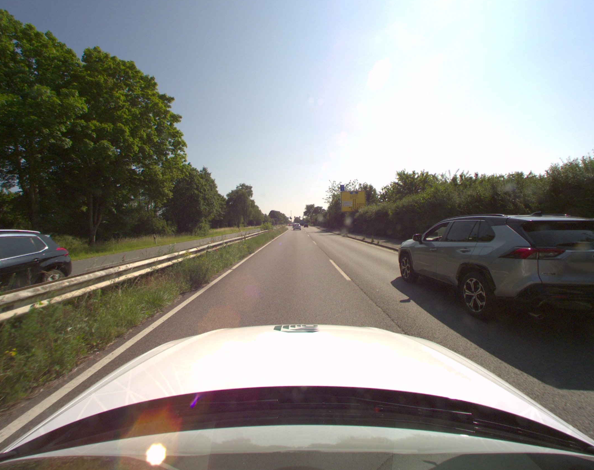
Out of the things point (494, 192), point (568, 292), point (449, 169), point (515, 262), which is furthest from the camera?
point (449, 169)

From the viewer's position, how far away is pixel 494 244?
4.15 m

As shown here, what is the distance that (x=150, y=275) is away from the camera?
6350mm

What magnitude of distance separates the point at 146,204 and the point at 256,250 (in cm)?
4784

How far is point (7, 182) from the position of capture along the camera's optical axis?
2325cm

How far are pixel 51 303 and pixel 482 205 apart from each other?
48.0ft

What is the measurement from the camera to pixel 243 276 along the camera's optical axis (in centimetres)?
801

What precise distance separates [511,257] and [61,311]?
5591mm

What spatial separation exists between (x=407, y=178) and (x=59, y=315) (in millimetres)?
28829

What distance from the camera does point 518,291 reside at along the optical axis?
3.58 meters

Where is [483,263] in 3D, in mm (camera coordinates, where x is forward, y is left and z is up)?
(4230, -2858, -433)

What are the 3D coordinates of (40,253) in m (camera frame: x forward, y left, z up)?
(6.02, 5.80, -0.42)

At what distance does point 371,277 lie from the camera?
25.0ft

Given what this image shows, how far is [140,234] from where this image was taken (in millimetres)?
44090

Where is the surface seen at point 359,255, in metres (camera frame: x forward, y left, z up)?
(12.73, -2.90, -0.93)

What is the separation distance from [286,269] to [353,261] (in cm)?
307

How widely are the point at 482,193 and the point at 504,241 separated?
32.1ft

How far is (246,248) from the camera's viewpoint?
13295 millimetres

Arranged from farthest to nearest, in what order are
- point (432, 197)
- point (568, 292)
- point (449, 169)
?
point (449, 169)
point (432, 197)
point (568, 292)

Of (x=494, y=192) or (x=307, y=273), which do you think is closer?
(x=307, y=273)

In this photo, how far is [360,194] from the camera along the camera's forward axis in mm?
39653

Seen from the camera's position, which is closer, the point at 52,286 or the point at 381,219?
the point at 52,286
